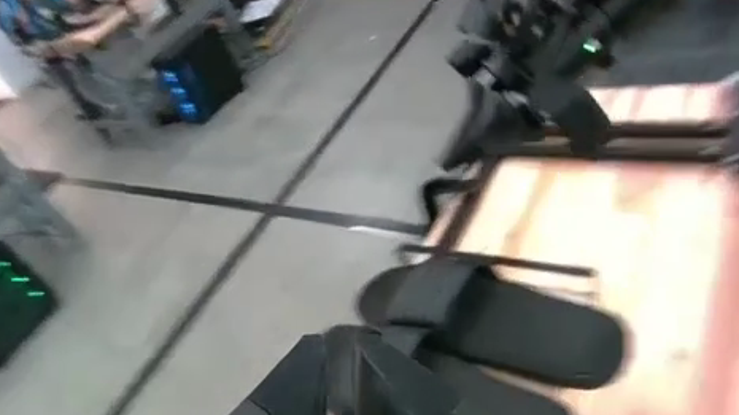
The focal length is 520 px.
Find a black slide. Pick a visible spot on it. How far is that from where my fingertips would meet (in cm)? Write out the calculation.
Where the fingertips would meet: pixel (342, 357), depth: about 11.0 cm
Black slide: pixel (469, 315), depth: about 50.1 cm
Ahead = object depth - fingertip depth = 50.1 - 11.0 = 39.1 cm
Right of the fingertips: about 16.1 cm
Down from the fingertips: about 2.8 cm
Distance = sqrt(ahead^2 + right^2 + down^2) = sqrt(39.1^2 + 16.1^2 + 2.8^2) = 42.4 cm
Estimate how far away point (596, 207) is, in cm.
75.2
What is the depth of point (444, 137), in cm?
245.2
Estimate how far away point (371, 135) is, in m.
2.695
